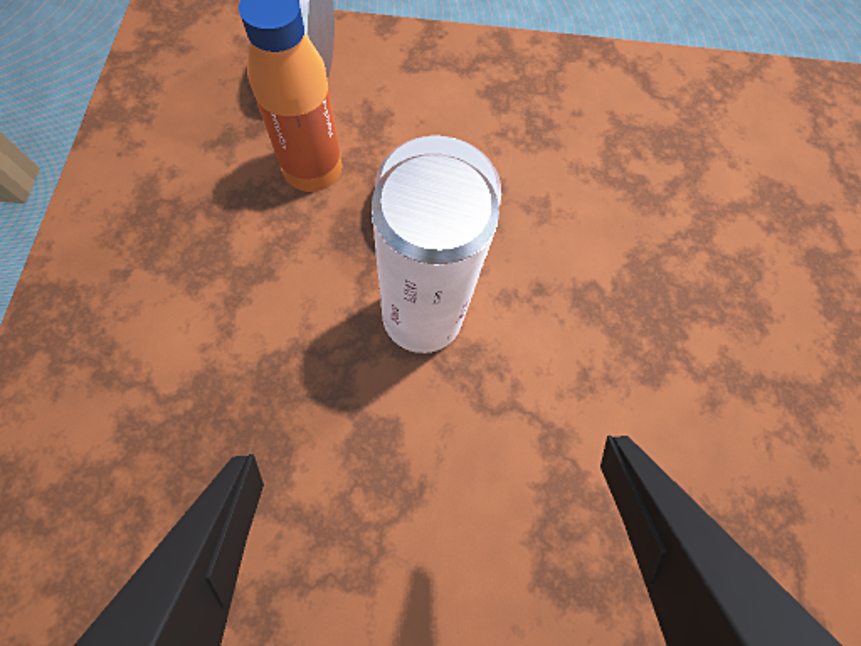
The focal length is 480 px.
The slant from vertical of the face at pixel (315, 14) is 1 deg.
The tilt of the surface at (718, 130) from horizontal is 0 deg.
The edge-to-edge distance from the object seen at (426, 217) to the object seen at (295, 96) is 9.5 cm.
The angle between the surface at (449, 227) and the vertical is 90 deg.
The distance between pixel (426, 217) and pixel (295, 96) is 13.6 cm.
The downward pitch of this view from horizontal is 70 deg.
